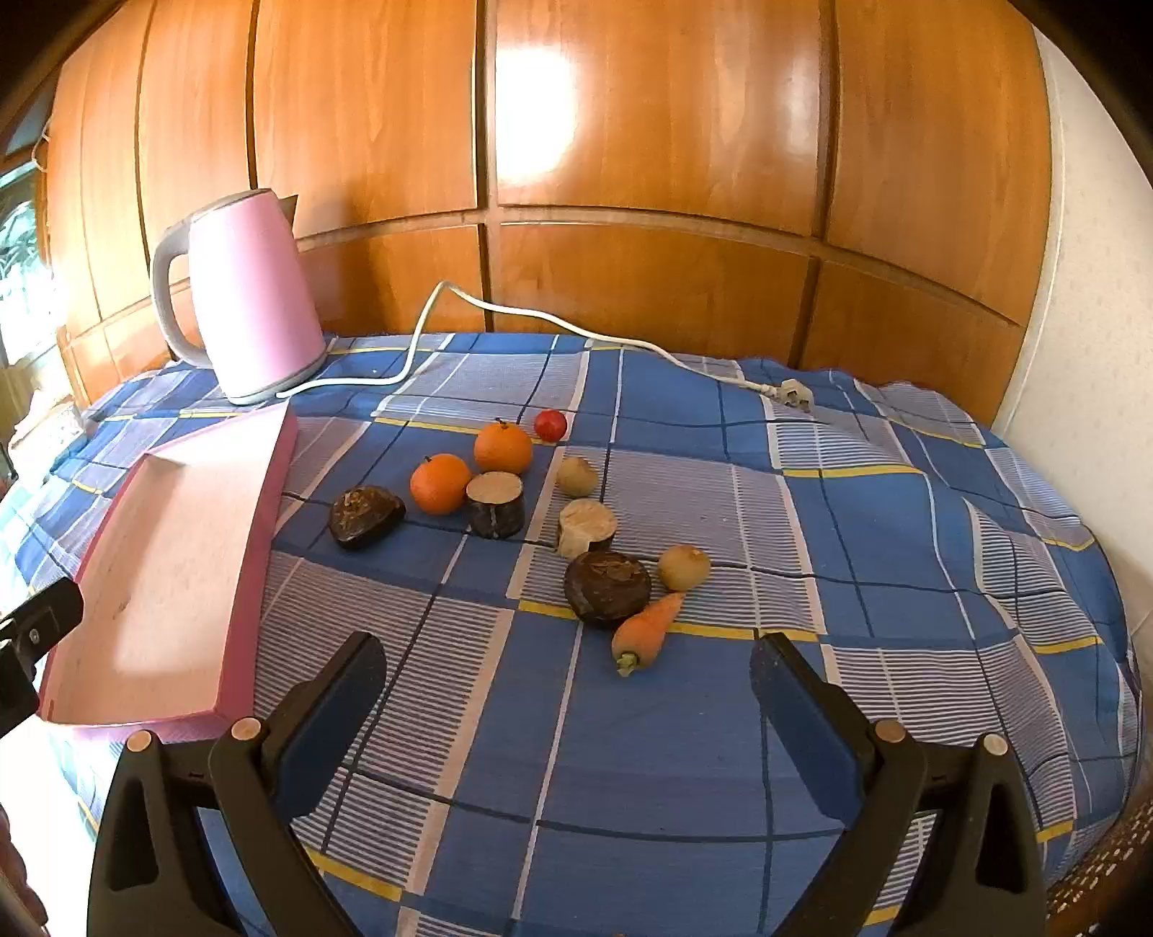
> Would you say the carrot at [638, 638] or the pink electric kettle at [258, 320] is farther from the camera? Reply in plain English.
Comparing how far the carrot at [638, 638] and the pink electric kettle at [258, 320] are from the camera, the farther is the pink electric kettle.
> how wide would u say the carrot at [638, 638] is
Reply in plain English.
The breadth of the carrot at [638, 638] is about 20 mm.
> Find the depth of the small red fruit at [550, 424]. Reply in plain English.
The estimated depth of the small red fruit at [550, 424] from the camera is 327 mm.
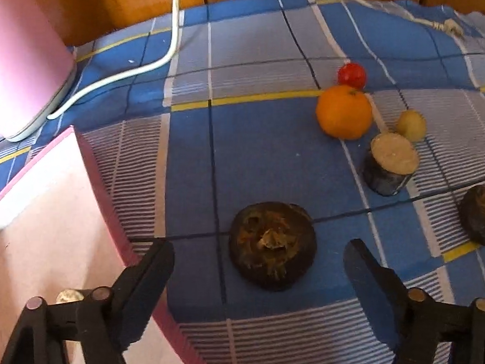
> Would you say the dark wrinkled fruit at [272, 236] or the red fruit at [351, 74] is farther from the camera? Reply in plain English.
Comparing how far the dark wrinkled fruit at [272, 236] and the red fruit at [351, 74] are from the camera, the farther is the red fruit.
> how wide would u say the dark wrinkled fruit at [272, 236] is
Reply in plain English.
The breadth of the dark wrinkled fruit at [272, 236] is about 44 mm.
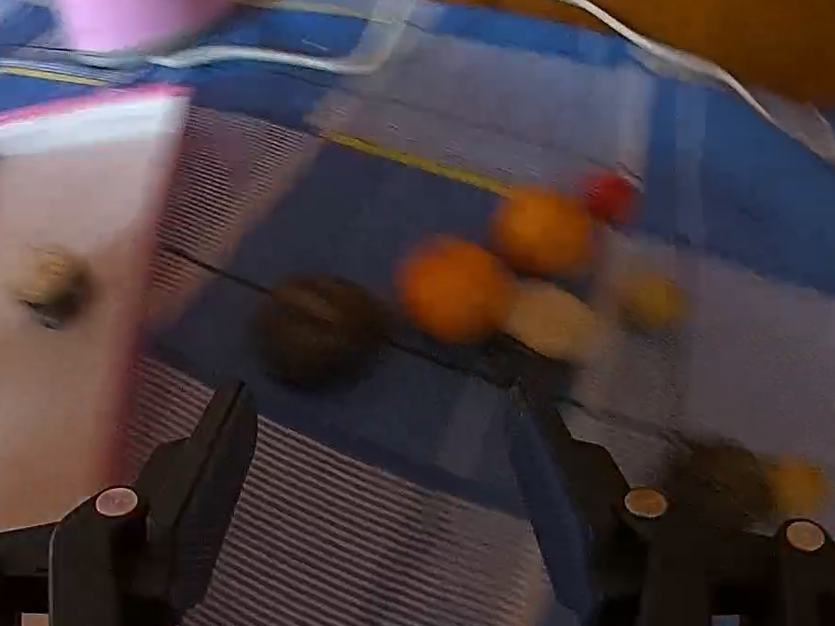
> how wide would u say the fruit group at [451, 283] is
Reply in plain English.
The breadth of the fruit group at [451, 283] is about 43 mm.
